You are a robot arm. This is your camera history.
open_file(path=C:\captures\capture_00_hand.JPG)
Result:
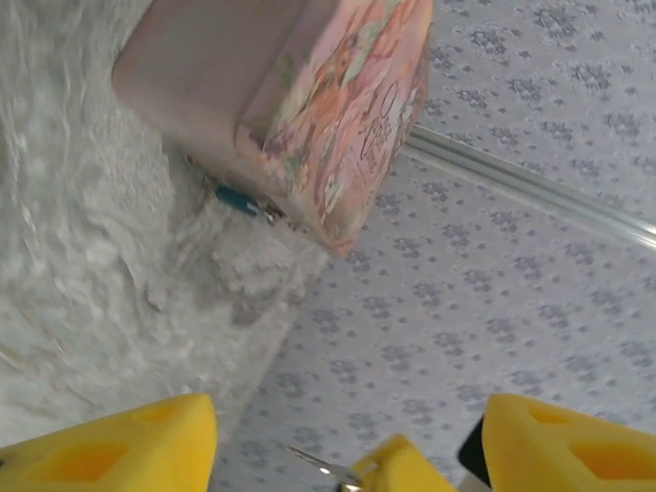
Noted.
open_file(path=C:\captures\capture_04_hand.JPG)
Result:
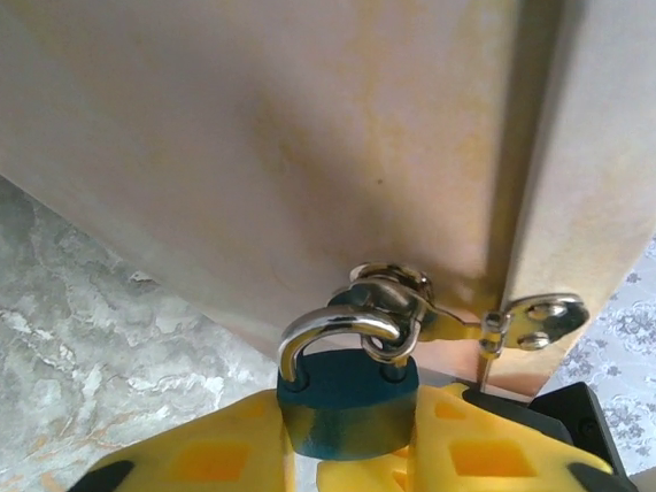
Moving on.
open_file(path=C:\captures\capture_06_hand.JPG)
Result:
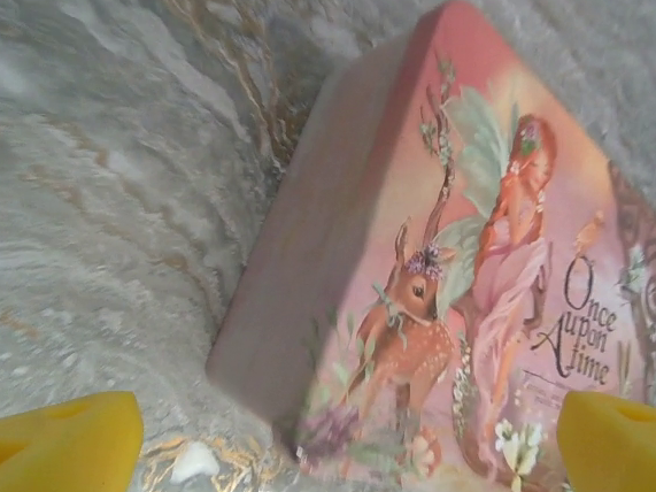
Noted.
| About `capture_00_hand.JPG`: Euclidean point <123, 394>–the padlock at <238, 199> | 17 cm |
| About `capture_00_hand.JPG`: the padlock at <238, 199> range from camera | 30 cm |
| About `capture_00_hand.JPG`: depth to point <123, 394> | 34 cm |
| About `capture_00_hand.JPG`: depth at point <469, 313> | 73 cm |
